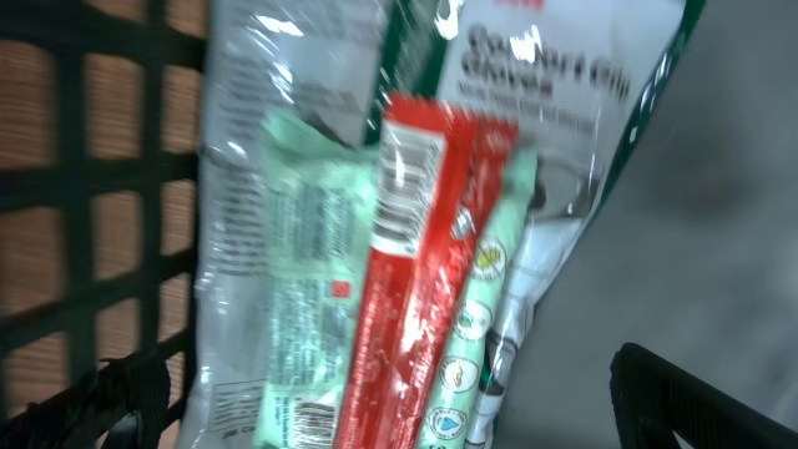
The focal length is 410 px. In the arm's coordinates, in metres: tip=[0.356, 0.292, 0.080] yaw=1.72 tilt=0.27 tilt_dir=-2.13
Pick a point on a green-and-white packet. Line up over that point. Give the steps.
Green-and-white packet: pixel (453, 397)
Spot straight below the gripper: (410, 328)
Gap right in the picture ~ 0.012 m
Gap up in the picture ~ -0.026 m
Picture right, in the arm's axes = (cos(yaw), sin(yaw)) = (cos(1.72), sin(1.72)) = (-0.149, 0.989)
Picture up, in the arm's axes = (-sin(yaw), cos(yaw)) = (-0.989, -0.149)
Move = gap right * picture right + gap up * picture up = 0.012 * (-0.149, 0.989) + (-0.026) * (-0.989, -0.149) = (0.024, 0.016) m
New position = tip + move = (0.356, 0.292) + (0.024, 0.016) = (0.380, 0.308) m
Length of the move = sqrt(0.024**2 + 0.016**2) = 0.029 m
Lined up before moving (within 0.02 m)? 0.029 >= 0.02, so no
